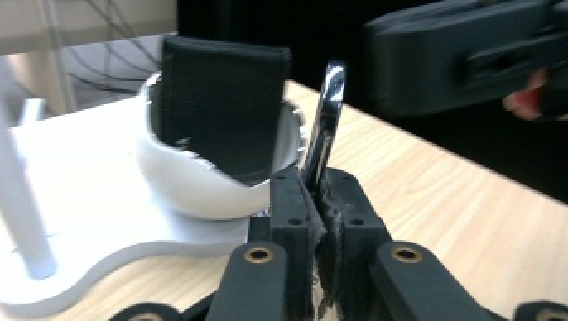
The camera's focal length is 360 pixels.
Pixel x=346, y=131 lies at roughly 46.8 cm from the camera.
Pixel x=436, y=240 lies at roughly 32.2 cm from the camera.
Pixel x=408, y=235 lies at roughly 32.2 cm from the camera.
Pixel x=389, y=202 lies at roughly 35.9 cm from the camera.
